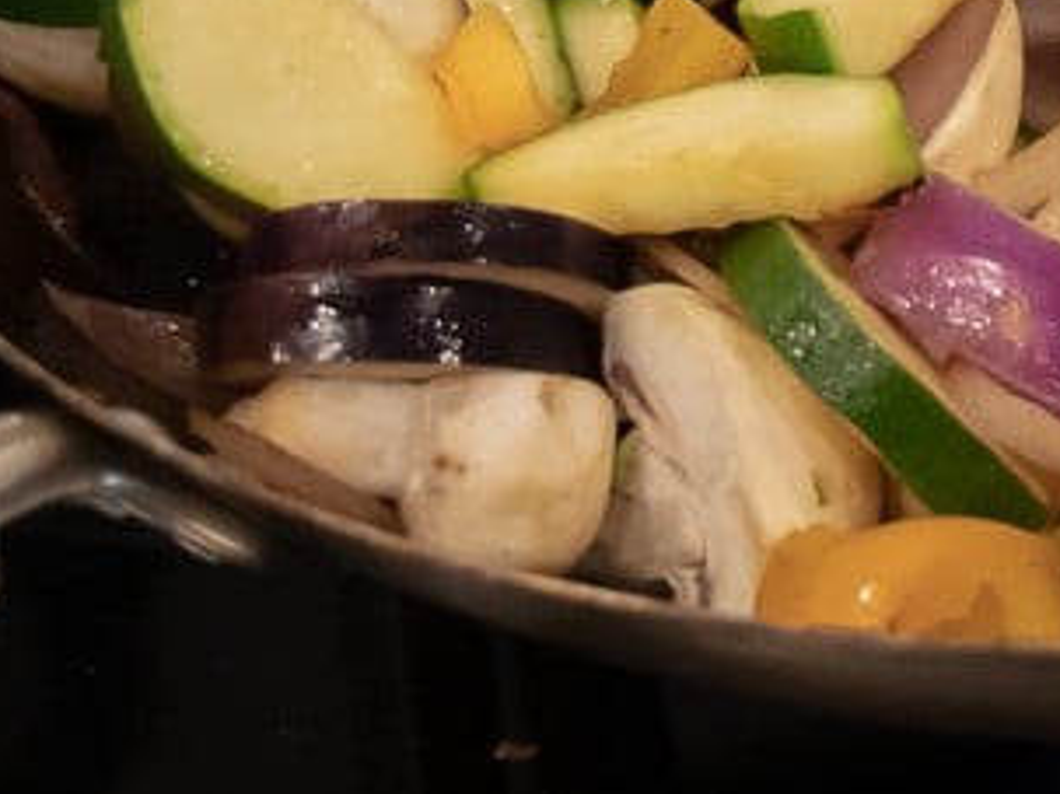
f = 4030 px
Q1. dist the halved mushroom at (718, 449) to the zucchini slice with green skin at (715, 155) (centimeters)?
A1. about 4.0 centimeters

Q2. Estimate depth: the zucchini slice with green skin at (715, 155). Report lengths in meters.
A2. about 0.534 meters

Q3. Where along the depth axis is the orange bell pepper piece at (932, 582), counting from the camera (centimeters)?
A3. about 50.5 centimeters

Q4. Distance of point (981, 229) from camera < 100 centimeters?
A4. yes

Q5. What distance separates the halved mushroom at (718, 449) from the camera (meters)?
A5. about 0.519 meters

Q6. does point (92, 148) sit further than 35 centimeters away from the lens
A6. yes

